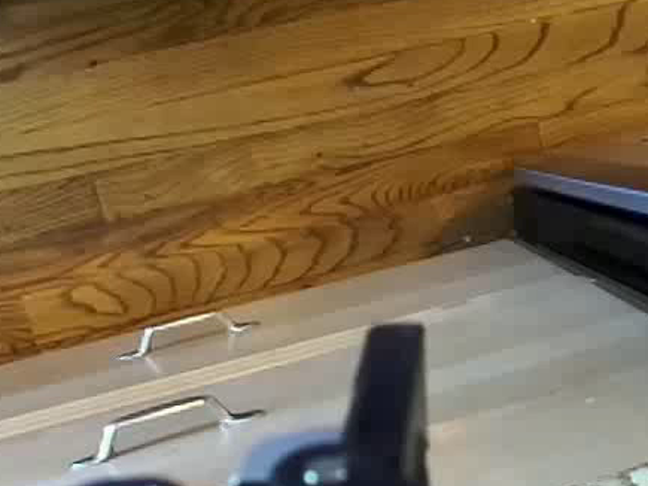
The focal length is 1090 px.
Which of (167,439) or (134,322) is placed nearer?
(167,439)

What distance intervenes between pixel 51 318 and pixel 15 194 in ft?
0.511

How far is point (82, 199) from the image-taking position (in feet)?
4.623

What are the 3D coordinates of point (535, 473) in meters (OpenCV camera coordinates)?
(0.095, 0.104, 0.480)

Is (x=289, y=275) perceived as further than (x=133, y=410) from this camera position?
Yes

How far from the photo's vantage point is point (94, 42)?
1.390 m

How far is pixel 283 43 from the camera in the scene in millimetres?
1403

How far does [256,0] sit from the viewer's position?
4.580ft

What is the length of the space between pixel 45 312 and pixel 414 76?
54.4cm

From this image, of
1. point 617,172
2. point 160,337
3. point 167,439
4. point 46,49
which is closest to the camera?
point 167,439

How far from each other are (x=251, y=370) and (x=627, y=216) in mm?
338

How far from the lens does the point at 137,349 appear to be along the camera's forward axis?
44.87 inches

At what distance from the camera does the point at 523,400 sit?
0.613 meters

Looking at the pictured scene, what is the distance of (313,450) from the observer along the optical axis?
0.119 m

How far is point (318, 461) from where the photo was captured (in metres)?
0.117

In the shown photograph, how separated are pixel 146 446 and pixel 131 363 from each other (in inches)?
13.11

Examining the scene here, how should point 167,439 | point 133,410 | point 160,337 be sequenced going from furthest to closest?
point 160,337
point 133,410
point 167,439

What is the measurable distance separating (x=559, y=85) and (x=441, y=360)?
2.516ft

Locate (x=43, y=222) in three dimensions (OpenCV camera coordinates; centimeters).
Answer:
(-33.1, -2.3, 141.0)

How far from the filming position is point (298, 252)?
4.700ft

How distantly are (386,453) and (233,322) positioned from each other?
3.400 ft

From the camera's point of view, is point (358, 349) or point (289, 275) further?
point (289, 275)

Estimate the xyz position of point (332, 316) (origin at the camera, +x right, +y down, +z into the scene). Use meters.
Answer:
(0.010, 0.070, 1.050)
